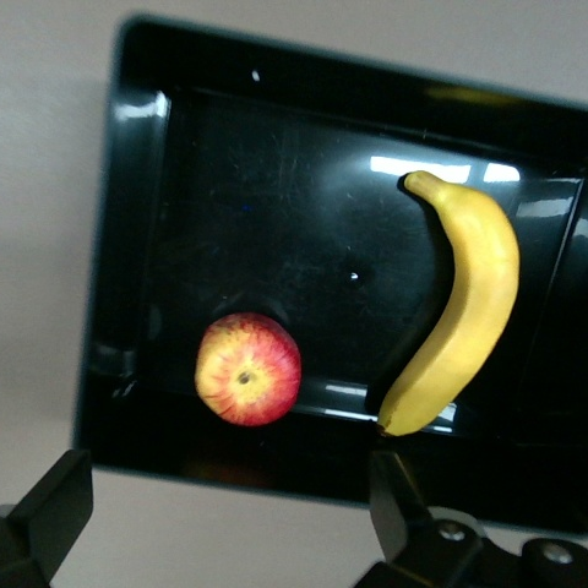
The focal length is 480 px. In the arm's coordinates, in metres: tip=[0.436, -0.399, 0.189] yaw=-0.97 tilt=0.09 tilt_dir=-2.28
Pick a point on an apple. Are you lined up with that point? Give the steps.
Apple: pixel (248, 373)
Spot straight below the gripper: (239, 363)
Offset right in the image ~ 0.005 m
Offset up in the image ~ -0.006 m
Image right, in the arm's axes = (cos(yaw), sin(yaw)) = (cos(-0.97), sin(-0.97)) = (0.565, -0.825)
Image up, in the arm's axes = (-sin(yaw), cos(yaw)) = (0.825, 0.565)
Move = offset right * image right + offset up * image up = 0.005 * (0.565, -0.825) + (-0.006) * (0.825, 0.565) = (-0.002, -0.008) m
New position = tip + move = (0.436, -0.399) + (-0.002, -0.008) = (0.434, -0.407) m
Length of the move = sqrt((-0.002)**2 + (-0.008)**2) = 0.008 m
Lined up (within 0.02 m)? 0.008 < 0.02, so yes
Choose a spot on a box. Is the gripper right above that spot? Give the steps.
Box: pixel (259, 153)
Spot straight below the gripper: (239, 363)
Offset right in the image ~ 0.016 m
Offset up in the image ~ 0.132 m
Image right, in the arm's axes = (cos(yaw), sin(yaw)) = (cos(-0.97), sin(-0.97)) = (0.565, -0.825)
Image up, in the arm's axes = (-sin(yaw), cos(yaw)) = (0.825, 0.565)
Move = offset right * image right + offset up * image up = 0.016 * (0.565, -0.825) + 0.132 * (0.825, 0.565) = (0.118, 0.061) m
New position = tip + move = (0.436, -0.399) + (0.118, 0.061) = (0.554, -0.338) m
Length of the move = sqrt(0.118**2 + 0.061**2) = 0.133 m
Lined up (within 0.02 m)? 0.133 >= 0.02, so no
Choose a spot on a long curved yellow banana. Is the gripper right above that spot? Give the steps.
Long curved yellow banana: pixel (468, 330)
Spot straight below the gripper: (239, 363)
Offset right in the image ~ 0.151 m
Offset up in the image ~ 0.012 m
Image right, in the arm's axes = (cos(yaw), sin(yaw)) = (cos(-0.97), sin(-0.97)) = (0.565, -0.825)
Image up, in the arm's axes = (-sin(yaw), cos(yaw)) = (0.825, 0.565)
Move = offset right * image right + offset up * image up = 0.151 * (0.565, -0.825) + 0.012 * (0.825, 0.565) = (0.095, -0.118) m
New position = tip + move = (0.436, -0.399) + (0.095, -0.118) = (0.531, -0.517) m
Length of the move = sqrt(0.095**2 + (-0.118)**2) = 0.151 m
Lined up (within 0.02 m)? 0.151 >= 0.02, so no
